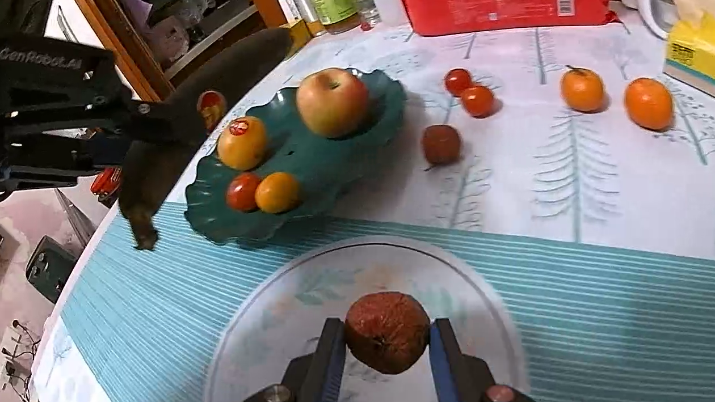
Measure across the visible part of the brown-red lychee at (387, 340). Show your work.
True span ≈ 2.9 cm
Endpoints: (387, 291), (387, 374)
Apparent span = 374 − 291 = 83 px
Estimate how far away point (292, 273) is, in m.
0.239
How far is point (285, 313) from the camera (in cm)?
22.0
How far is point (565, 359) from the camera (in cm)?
14.8
